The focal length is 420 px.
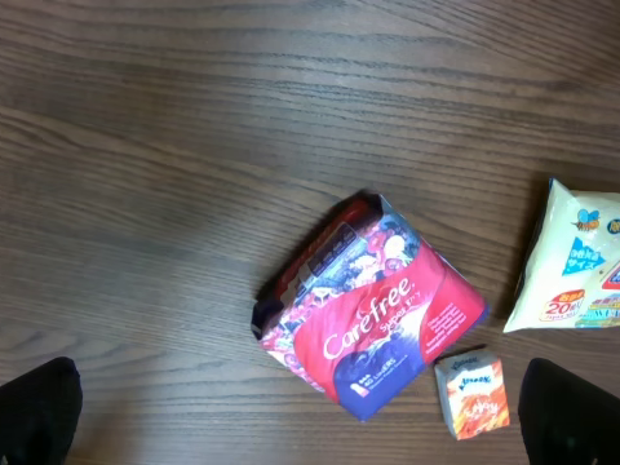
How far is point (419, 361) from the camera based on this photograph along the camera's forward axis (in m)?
0.304

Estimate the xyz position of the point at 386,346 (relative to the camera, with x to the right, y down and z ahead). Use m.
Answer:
(0.053, 0.079, 0.292)

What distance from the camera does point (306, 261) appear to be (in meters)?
0.293

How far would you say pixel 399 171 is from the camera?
31.5 centimetres

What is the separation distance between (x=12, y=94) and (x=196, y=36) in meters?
0.123

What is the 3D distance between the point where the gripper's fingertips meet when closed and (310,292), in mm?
177

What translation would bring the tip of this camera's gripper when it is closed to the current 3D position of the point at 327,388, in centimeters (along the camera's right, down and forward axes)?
(1.7, 7.7, 20.5)

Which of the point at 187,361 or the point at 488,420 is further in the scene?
the point at 488,420

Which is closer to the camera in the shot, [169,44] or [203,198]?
[169,44]

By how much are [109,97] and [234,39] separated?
89 millimetres

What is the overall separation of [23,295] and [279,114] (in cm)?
23.1

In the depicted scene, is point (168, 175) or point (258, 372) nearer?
point (168, 175)

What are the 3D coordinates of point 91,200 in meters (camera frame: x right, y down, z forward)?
(-0.153, -0.022, 0.285)

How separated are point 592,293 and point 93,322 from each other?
15.36 inches

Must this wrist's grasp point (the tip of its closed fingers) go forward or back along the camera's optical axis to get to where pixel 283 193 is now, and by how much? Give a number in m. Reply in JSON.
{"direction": "forward", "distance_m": 0.211}

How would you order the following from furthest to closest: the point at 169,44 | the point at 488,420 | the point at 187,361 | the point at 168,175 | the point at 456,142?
the point at 488,420 > the point at 187,361 > the point at 456,142 > the point at 168,175 > the point at 169,44

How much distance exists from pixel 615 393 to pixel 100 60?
0.545 m

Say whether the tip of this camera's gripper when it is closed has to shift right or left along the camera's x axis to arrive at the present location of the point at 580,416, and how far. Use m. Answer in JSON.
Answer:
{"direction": "right", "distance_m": 0.051}

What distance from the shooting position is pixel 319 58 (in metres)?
0.279

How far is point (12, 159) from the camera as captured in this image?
0.268 metres

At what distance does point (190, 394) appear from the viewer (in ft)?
1.158

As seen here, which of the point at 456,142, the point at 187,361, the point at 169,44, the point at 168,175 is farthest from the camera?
the point at 187,361

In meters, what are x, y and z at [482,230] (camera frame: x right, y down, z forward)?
(0.138, -0.002, 0.343)

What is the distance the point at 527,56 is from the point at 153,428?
419mm

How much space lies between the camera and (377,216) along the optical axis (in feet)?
0.885

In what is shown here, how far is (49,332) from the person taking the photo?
12.35 inches

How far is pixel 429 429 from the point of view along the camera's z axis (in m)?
0.409
